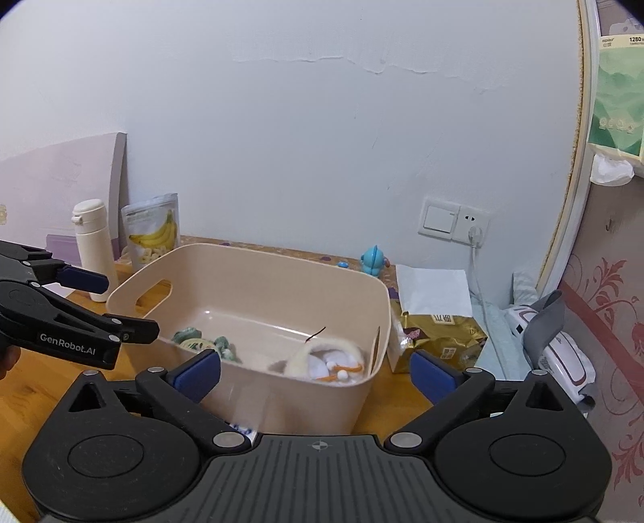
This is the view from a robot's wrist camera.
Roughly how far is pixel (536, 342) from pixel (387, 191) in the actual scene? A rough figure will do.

They're about 442 millimeters apart.

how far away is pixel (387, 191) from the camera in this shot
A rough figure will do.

The depth is 635 millimeters.

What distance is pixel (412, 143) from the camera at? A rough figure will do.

Approximately 576 millimeters.

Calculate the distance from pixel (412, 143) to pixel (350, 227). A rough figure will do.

Approximately 241 millimeters.

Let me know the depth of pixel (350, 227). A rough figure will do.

Roughly 686 millimeters.

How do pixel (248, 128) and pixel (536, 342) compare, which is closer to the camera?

I'd say pixel (536, 342).

